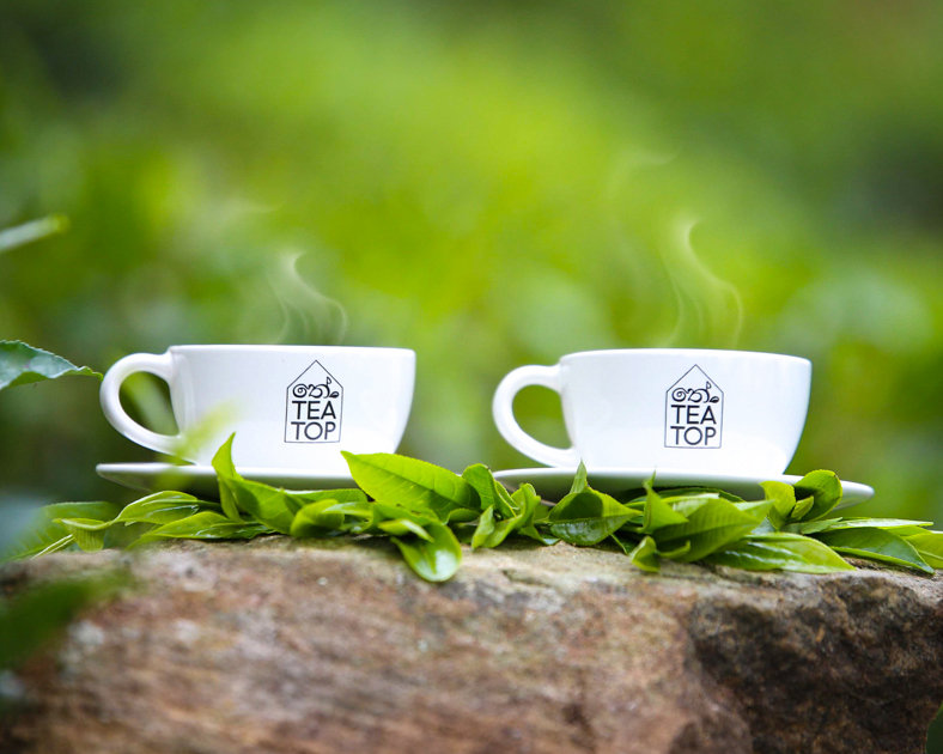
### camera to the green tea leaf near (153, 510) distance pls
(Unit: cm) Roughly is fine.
about 46 cm

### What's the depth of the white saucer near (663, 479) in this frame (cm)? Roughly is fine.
about 46 cm

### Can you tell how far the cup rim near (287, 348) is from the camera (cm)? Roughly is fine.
about 50 cm

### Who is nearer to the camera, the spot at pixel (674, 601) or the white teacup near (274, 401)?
the spot at pixel (674, 601)

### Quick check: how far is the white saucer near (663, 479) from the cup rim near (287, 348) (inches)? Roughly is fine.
about 6 in

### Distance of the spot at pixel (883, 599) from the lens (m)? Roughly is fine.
about 0.43 m

